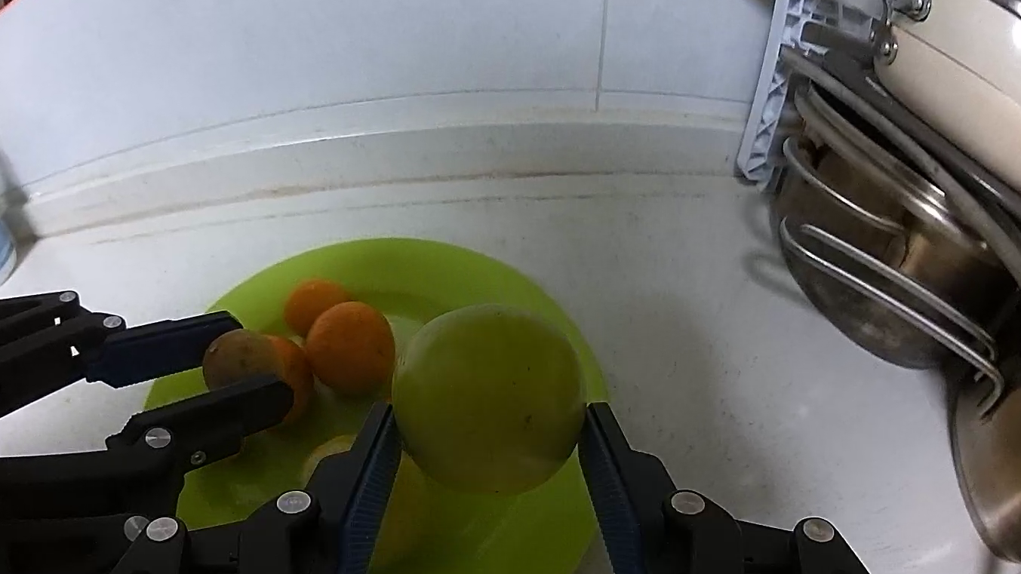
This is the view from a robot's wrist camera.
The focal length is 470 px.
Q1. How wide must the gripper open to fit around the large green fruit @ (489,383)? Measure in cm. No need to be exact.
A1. 5 cm

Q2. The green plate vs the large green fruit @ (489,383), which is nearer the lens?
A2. the large green fruit

